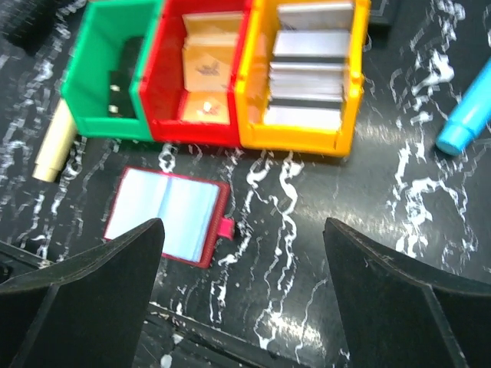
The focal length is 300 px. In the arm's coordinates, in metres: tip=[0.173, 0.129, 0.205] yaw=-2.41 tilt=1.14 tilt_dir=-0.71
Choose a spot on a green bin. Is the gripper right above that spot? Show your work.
Green bin: at (113, 21)
Going straight down, the gripper lands at: (294, 249)
Gap right in the picture: about -0.236 m
Gap up in the picture: about 0.321 m
Picture right, in the arm's axes = (cos(yaw), sin(yaw)) = (cos(-2.41), sin(-2.41)) = (-0.744, -0.668)
Picture up, in the arm's axes = (-sin(yaw), cos(yaw)) = (0.668, -0.744)
Move = gap right * picture right + gap up * picture up = -0.236 * (-0.744, -0.668) + 0.321 * (0.668, -0.744) = (0.390, -0.081) m
New position = tip + move = (0.173, 0.129) + (0.390, -0.081) = (0.563, 0.048) m
Distance to move = sqrt(0.390^2 + (-0.081)^2) = 0.398 m
Lined up (within 0.02 m)? 0.398 >= 0.02, so no
